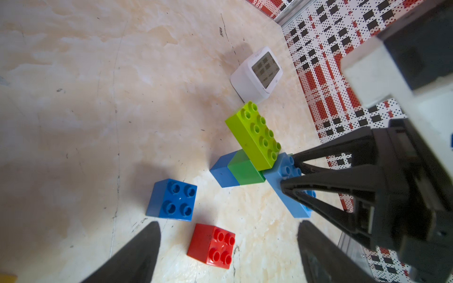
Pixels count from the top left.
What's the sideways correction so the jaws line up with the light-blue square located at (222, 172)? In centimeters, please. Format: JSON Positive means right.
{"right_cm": -0.8}
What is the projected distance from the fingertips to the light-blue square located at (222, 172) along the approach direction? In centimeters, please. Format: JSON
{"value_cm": 10.8}
